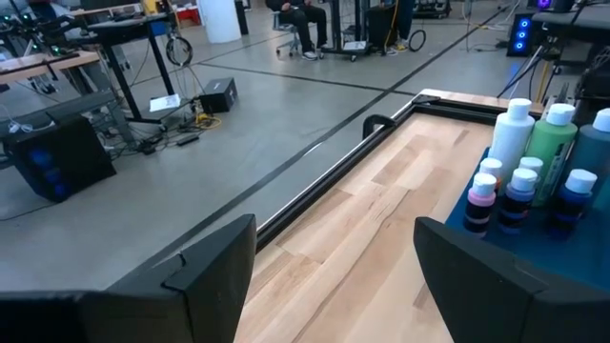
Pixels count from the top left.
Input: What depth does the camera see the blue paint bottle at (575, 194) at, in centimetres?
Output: Approximately 42.1 cm.
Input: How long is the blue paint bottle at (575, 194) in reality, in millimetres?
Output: Approximately 104 mm.
